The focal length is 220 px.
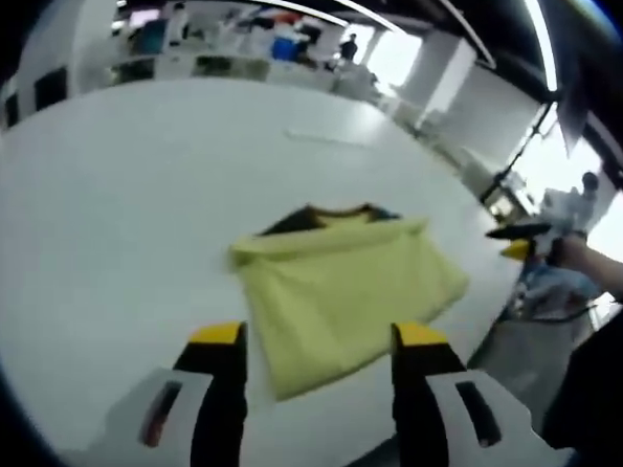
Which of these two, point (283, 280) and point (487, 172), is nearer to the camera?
point (283, 280)

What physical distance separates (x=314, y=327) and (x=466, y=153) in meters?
2.564

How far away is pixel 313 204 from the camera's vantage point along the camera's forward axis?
0.359 m

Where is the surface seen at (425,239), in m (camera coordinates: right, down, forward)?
(0.223, 0.012, 0.396)

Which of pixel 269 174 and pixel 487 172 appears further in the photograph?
pixel 487 172

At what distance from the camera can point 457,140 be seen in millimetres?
3659

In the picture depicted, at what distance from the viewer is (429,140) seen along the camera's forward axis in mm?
3203

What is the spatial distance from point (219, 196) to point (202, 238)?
82 millimetres

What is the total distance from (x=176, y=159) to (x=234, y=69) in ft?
15.513

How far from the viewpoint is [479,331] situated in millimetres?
283

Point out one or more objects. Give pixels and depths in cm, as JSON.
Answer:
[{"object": "white bench", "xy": [129, 217], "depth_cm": 22.7}, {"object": "yellow garment", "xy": [339, 290], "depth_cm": 26.6}]

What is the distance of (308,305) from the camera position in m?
0.240

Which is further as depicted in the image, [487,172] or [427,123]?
[427,123]

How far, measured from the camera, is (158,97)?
0.488 metres

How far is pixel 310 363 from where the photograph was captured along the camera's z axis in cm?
19.5

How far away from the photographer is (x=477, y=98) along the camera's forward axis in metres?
2.962

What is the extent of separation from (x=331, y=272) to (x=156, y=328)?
8.50 inches

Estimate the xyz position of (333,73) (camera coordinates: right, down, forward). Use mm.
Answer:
(246, -1854, 2098)
